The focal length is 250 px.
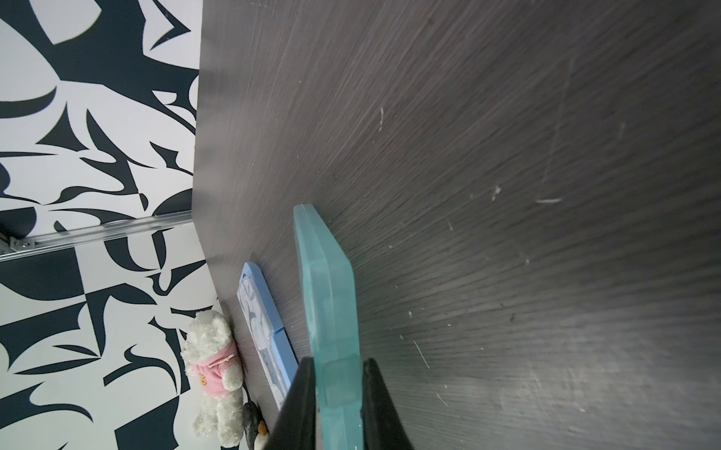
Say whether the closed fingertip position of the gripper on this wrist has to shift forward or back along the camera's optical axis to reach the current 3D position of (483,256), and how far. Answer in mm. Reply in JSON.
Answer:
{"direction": "forward", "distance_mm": 21}

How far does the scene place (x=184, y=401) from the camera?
0.698 metres

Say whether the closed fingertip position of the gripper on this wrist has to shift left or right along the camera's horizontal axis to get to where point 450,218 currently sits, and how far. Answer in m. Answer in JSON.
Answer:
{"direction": "right", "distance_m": 0.050}

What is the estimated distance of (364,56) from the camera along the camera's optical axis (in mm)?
145

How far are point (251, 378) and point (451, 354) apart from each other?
2.075ft

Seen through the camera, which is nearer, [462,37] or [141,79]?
[462,37]

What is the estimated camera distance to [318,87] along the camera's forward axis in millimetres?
184

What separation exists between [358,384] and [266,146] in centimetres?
25.3

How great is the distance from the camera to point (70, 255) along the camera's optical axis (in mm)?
686

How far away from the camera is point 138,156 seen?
566 millimetres

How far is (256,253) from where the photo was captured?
39.5 cm

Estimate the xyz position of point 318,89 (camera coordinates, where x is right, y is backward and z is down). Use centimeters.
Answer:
(-2.1, -18.5, -9.4)

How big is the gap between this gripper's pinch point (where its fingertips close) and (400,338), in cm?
8.9

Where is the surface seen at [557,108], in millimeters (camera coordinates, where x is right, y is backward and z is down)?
(71, -85, -37)

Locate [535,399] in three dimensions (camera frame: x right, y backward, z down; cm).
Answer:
(8.4, -11.2, 7.2)

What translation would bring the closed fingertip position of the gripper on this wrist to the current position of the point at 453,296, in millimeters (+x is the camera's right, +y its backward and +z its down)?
(55, -38, -16)

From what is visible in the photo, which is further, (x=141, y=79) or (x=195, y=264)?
(x=195, y=264)

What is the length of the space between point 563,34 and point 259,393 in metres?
0.721

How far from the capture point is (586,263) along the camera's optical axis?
88 millimetres

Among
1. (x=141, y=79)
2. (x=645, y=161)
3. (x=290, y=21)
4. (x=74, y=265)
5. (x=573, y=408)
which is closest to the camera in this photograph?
(x=645, y=161)

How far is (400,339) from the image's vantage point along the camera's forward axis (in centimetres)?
17.4

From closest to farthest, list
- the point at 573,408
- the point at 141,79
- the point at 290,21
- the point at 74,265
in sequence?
the point at 573,408 < the point at 290,21 < the point at 141,79 < the point at 74,265

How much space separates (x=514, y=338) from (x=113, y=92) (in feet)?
2.063

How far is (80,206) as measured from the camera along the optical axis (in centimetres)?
62.9

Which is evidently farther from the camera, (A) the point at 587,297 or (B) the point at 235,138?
(B) the point at 235,138

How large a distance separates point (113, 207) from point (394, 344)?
2.744 ft

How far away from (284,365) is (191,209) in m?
0.673
